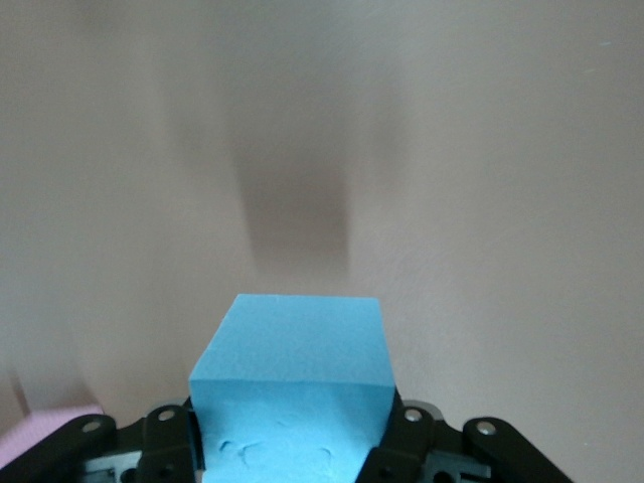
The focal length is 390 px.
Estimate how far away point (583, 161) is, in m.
0.233
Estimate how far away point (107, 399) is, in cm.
30.2
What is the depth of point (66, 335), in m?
0.290
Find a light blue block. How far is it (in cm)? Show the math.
Location: (292, 381)
Endpoints: (190, 388), (393, 388)
Apparent span = 393 − 190 = 203 px
Physical span ≈ 6.0 cm
Distance = focal length × physical span / apparent span = 390 × 6.0 / 203 = 11.5 cm
